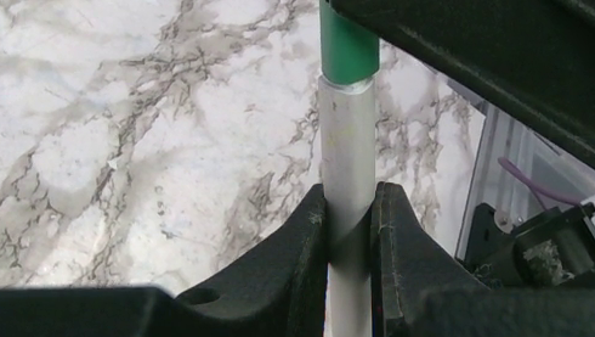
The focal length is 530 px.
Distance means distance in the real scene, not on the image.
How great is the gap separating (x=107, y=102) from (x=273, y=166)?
0.471 ft

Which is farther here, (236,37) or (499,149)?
(499,149)

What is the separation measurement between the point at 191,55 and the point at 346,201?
40.1 cm

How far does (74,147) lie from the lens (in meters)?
0.40

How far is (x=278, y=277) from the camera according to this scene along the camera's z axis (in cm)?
8.4

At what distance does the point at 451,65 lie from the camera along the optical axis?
96mm

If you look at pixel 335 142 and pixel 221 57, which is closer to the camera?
pixel 335 142

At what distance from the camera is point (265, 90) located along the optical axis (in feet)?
1.70

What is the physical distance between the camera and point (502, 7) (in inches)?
3.57

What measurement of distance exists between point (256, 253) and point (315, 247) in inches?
0.50

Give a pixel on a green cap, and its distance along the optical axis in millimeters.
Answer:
(350,51), 105 millimeters

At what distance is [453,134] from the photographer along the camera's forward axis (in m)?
0.63

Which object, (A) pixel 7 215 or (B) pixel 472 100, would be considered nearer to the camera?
(A) pixel 7 215

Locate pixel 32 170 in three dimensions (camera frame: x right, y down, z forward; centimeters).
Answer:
(-17.5, 0.1, 38.3)

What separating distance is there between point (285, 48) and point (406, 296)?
1.669 feet

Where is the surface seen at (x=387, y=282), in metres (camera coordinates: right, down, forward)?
(0.014, 0.017, 0.080)

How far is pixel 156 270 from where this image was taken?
0.39m

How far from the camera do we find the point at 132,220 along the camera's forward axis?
1.307ft

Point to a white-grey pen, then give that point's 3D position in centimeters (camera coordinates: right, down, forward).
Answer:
(350,142), at (1.2, -0.6, 11.7)
